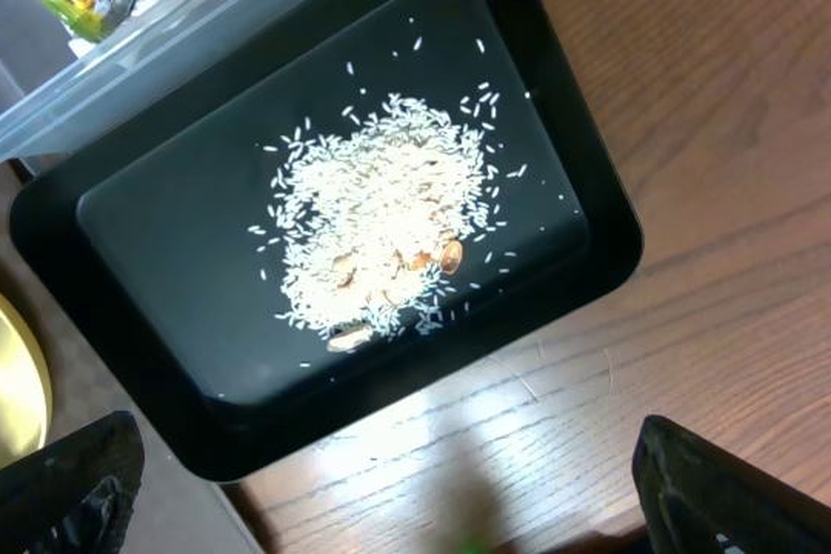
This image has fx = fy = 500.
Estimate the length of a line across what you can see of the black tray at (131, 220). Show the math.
Actual span ≈ 27.0 cm
Edges: (86, 338), (576, 85)
Span in pixels = √((576 - 86)² + (338 - 85)²) = 551 px
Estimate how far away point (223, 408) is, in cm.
30.8
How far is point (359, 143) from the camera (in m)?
0.264
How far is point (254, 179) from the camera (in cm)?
27.0
